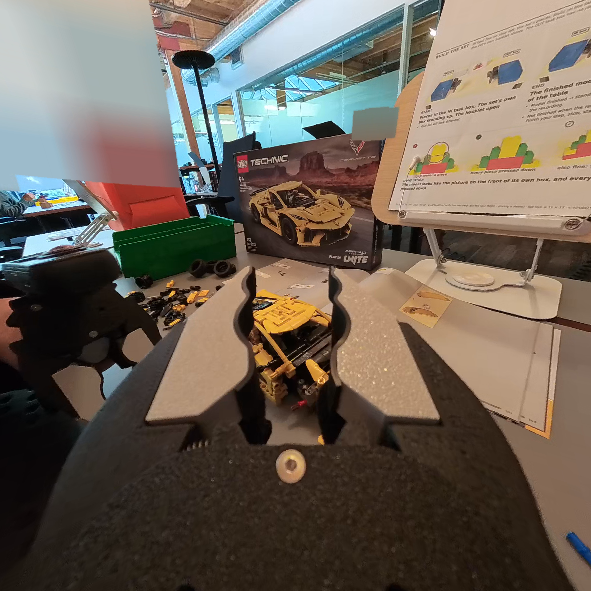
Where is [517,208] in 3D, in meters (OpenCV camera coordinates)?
(0.277, -0.109, 0.310)

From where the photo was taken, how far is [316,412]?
0.25 meters

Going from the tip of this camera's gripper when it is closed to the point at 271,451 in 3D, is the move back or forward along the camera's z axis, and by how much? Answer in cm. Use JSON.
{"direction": "back", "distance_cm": 10.0}

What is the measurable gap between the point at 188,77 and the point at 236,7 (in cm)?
145.0

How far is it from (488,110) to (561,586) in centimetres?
47.0

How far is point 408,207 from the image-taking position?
405mm

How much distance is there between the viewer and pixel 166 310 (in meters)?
0.46

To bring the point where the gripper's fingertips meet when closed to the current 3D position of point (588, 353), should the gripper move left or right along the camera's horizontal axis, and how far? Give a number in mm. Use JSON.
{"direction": "right", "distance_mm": 336}

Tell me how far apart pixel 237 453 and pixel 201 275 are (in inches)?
23.31

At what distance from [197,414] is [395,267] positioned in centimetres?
55.4

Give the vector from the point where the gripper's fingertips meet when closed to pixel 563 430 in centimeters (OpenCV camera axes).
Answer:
(23.0, 13.0, 5.9)

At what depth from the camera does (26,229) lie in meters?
2.41

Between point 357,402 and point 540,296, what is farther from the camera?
point 540,296

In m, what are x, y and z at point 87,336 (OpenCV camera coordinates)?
(-0.177, 0.035, 0.212)

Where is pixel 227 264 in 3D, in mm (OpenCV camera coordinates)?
(-165, -74, 599)

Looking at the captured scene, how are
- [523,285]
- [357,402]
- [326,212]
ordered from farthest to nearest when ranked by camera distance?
[326,212] → [523,285] → [357,402]

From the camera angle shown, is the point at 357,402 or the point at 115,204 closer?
the point at 357,402

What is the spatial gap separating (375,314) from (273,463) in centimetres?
6.5

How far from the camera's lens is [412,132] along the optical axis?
404 millimetres

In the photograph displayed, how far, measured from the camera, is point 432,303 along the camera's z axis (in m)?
0.38

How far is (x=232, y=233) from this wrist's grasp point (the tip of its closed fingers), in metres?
0.59

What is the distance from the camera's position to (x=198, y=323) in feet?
0.30

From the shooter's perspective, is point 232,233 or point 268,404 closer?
point 268,404

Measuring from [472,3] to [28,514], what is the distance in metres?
0.74

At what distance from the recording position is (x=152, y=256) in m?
0.59

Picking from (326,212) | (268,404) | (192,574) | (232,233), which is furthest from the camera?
(232,233)

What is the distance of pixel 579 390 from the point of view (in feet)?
0.80
